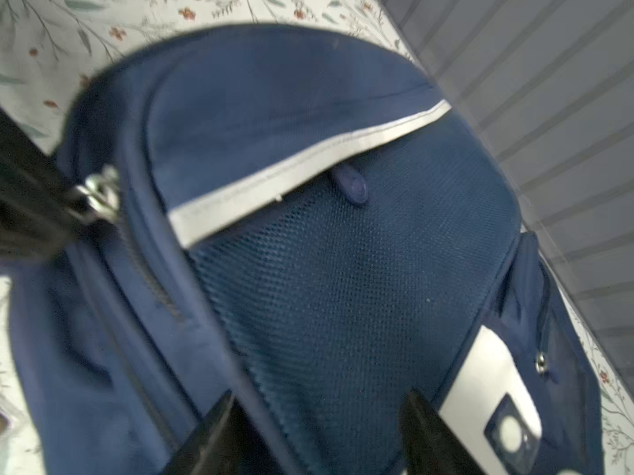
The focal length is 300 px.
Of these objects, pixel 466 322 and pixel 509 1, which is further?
pixel 509 1

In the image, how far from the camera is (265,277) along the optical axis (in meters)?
0.096

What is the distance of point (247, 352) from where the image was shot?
0.279 feet

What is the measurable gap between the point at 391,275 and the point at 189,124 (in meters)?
0.097

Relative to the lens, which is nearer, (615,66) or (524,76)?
(615,66)

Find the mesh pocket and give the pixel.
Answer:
(351, 299)

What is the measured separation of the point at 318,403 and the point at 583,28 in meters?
0.498

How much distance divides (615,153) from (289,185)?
0.465 m

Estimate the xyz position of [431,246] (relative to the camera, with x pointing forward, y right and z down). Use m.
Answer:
(0.159, 0.062, 0.004)

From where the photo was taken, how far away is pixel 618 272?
15.41 inches

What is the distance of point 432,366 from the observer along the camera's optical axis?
130 mm

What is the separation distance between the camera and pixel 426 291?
0.144 m

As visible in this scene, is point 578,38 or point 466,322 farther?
point 578,38

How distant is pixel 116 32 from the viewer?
0.287 metres

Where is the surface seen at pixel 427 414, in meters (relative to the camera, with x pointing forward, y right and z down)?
(0.080, 0.030, 0.045)

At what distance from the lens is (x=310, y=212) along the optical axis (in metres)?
0.116

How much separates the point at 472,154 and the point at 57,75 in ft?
1.114

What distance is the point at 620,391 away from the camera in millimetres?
384
